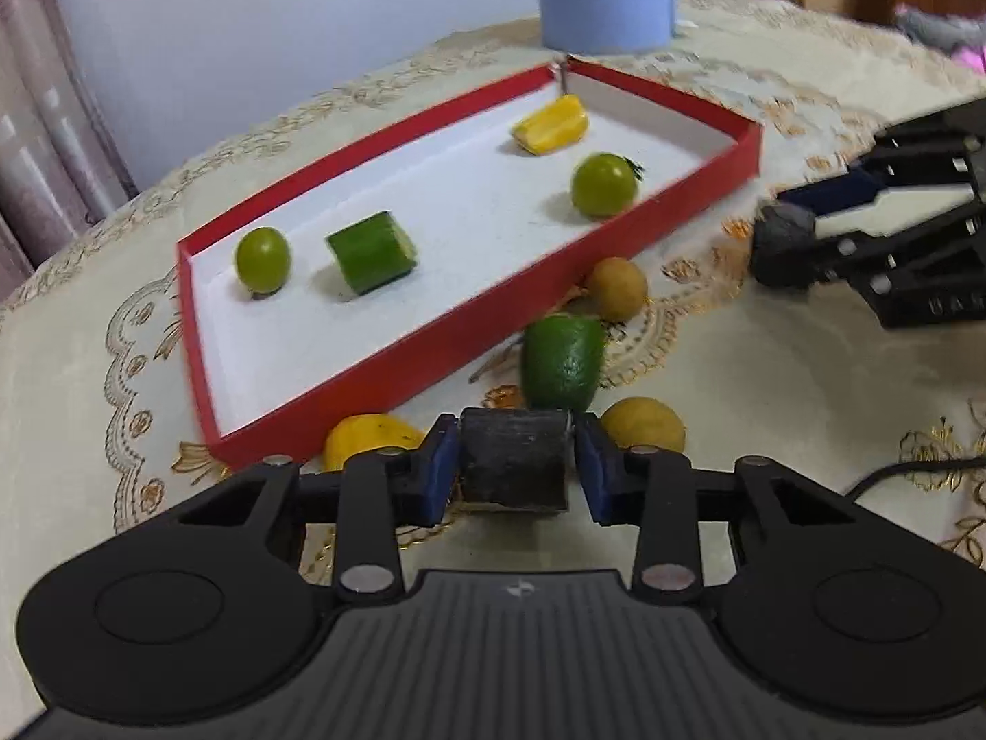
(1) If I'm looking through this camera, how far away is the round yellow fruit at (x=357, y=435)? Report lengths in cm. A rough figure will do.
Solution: 16 centimeters
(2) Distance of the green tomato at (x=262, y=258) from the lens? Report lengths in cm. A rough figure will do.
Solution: 25 centimeters
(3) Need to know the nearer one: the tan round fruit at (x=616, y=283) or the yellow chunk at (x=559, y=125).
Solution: The tan round fruit
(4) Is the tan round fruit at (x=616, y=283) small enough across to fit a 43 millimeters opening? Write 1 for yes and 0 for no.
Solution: 1
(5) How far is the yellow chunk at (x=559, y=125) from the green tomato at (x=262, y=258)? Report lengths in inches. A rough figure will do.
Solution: 8 inches
